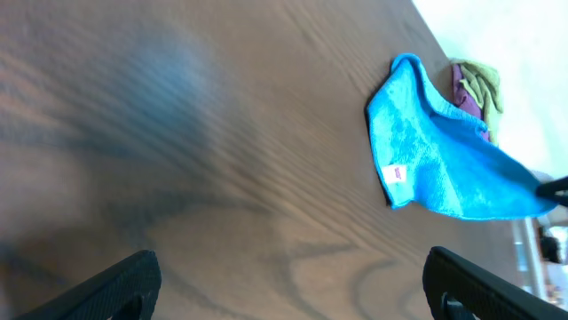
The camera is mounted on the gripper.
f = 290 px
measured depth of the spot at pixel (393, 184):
35.3 centimetres
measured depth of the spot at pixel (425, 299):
8.4 centimetres
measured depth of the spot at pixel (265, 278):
20.5 centimetres
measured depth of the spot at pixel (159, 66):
17.8 centimetres
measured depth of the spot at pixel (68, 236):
13.2 centimetres
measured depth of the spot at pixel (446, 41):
69.7 centimetres
